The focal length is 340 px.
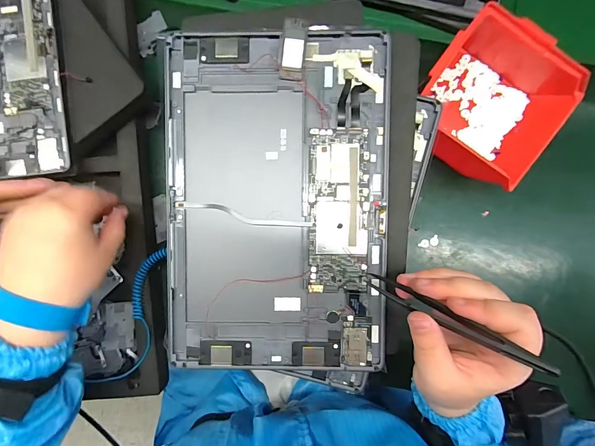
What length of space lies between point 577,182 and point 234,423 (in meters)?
0.435

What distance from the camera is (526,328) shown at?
0.633ft

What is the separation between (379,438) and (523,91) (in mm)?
382

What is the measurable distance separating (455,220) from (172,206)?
301 millimetres

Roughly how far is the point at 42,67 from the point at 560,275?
568mm

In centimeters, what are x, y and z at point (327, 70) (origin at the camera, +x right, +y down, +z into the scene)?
(2.1, -11.3, 26.5)

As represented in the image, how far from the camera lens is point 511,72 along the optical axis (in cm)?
38.8

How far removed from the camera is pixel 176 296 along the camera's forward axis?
0.846 ft

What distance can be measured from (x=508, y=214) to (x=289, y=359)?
0.295 m

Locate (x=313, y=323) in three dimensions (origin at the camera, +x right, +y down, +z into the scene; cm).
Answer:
(1.2, 8.1, 26.1)

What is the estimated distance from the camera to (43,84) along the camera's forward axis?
12.35 inches

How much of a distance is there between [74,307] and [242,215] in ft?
0.477

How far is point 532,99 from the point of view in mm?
381

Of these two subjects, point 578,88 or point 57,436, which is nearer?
point 57,436

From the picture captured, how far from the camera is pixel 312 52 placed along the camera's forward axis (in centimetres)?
26.6

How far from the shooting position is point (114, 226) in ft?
0.922

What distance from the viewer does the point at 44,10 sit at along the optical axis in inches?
12.53

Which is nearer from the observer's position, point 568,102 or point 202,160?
point 202,160

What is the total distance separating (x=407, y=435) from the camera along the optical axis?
269 mm

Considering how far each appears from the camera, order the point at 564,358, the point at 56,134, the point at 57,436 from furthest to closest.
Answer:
1. the point at 564,358
2. the point at 56,134
3. the point at 57,436

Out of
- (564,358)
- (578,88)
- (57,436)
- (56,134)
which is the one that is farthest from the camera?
(564,358)

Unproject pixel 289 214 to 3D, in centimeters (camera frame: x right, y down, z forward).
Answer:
(-0.7, -0.5, 26.3)

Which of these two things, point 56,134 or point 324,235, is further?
point 56,134
